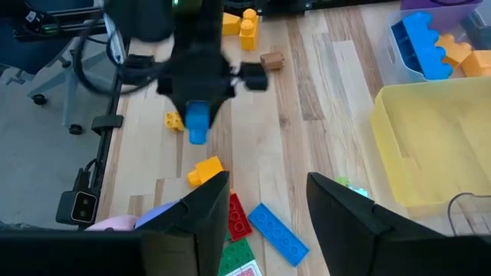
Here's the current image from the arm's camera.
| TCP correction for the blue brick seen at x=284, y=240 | right 0.045 meters; down 0.210 meters |
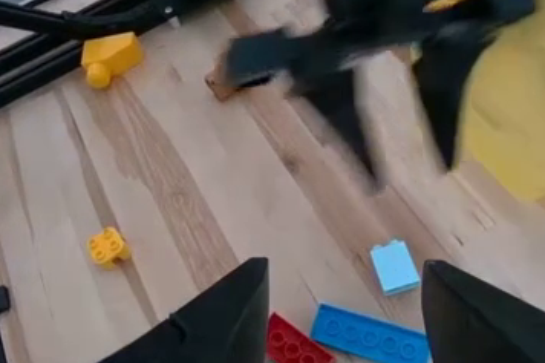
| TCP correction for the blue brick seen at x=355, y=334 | right 0.034 meters; down 0.197 meters |
